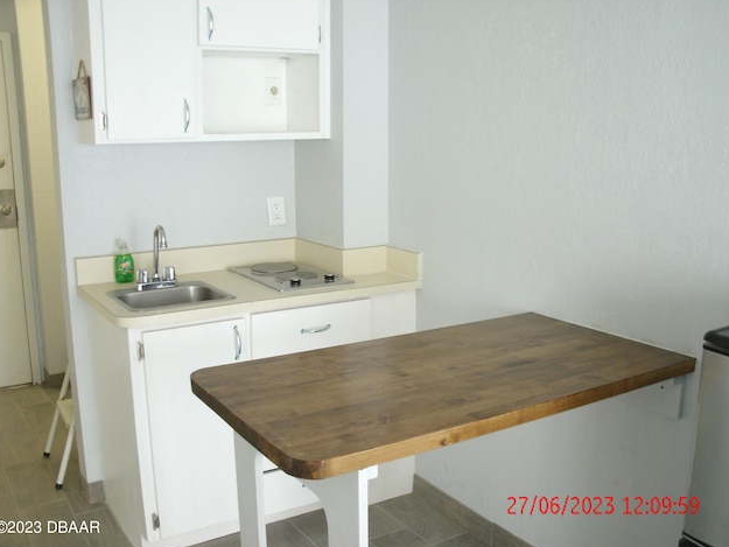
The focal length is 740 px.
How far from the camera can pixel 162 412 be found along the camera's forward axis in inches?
104

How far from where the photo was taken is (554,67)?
2.32 m

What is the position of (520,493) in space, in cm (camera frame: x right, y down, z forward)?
(55, 78, 263)

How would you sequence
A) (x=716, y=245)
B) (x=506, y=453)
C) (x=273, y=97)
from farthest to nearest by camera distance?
(x=273, y=97) > (x=506, y=453) > (x=716, y=245)

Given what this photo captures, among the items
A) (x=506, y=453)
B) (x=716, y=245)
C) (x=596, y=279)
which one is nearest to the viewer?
(x=716, y=245)

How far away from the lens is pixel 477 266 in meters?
2.73

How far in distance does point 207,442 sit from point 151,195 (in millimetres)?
1062

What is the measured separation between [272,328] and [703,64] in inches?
65.7

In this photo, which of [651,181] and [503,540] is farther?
[503,540]

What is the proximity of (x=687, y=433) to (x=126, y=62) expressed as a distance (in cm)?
219

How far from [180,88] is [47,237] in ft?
6.41

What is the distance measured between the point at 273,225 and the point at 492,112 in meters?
1.26

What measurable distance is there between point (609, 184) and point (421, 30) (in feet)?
3.56

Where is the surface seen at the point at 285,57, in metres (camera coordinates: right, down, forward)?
(-0.35, -0.94, 3.24)

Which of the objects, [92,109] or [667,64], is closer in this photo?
[667,64]

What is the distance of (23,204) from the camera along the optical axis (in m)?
4.26

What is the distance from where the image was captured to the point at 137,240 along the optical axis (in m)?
3.08

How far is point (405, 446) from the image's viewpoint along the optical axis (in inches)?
58.9

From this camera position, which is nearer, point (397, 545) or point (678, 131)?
point (678, 131)

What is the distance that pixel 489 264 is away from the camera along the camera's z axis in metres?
2.68

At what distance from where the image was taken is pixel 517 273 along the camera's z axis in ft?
8.39

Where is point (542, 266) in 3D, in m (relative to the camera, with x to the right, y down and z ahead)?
(0.59, -0.02, 2.45)

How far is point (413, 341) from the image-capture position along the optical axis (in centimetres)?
215
